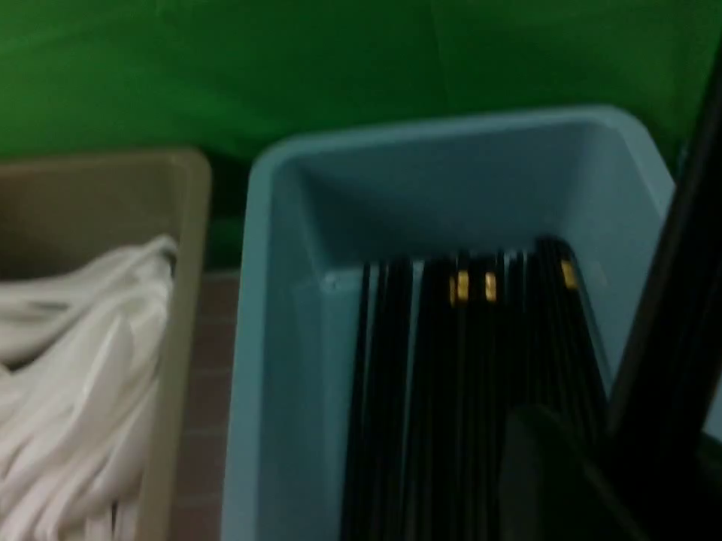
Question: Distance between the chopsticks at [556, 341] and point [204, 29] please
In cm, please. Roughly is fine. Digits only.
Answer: 24

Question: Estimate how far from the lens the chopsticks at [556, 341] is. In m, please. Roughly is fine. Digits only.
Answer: 0.37

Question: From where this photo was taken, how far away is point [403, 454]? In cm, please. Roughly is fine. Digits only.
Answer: 34

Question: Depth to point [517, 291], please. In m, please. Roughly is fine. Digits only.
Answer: 0.39

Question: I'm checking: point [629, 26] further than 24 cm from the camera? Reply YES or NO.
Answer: YES

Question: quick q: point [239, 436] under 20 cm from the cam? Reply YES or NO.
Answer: NO

